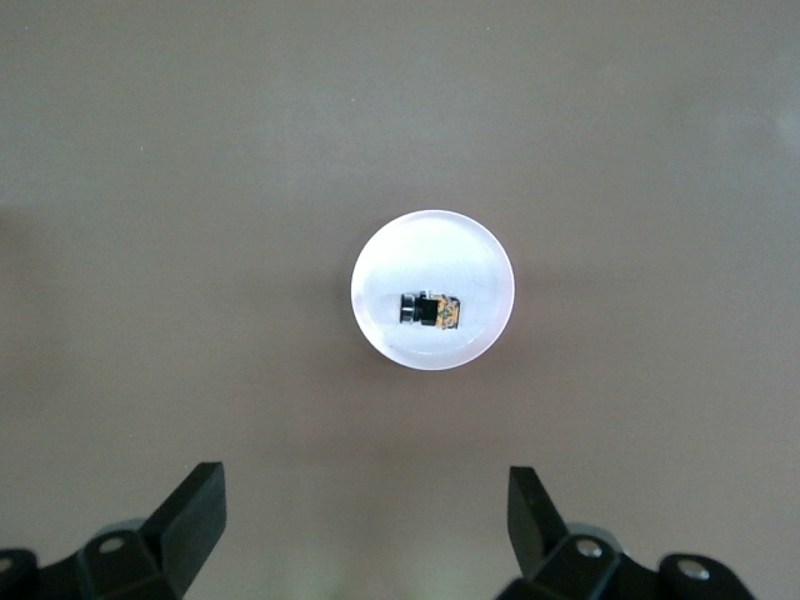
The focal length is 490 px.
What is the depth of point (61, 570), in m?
0.105
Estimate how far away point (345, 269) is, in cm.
56.3
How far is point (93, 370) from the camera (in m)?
0.589
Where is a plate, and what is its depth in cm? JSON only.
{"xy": [429, 250], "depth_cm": 55.3}
